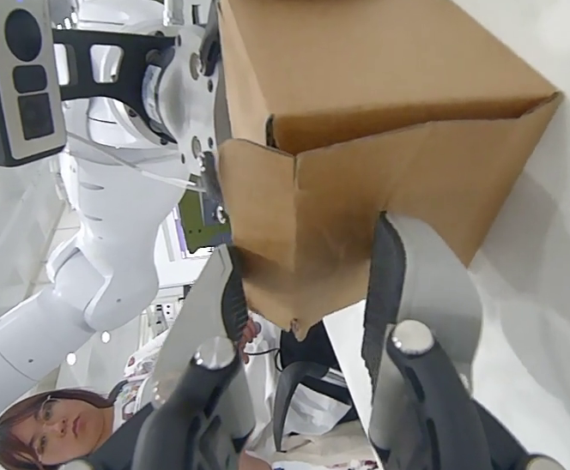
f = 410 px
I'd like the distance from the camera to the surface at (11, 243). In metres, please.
5.638 m
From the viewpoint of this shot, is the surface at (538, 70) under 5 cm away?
no
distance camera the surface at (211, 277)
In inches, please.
4.5 in
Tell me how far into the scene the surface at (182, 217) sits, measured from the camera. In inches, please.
42.2 in
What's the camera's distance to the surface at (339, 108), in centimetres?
9.6 cm
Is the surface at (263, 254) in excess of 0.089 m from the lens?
yes
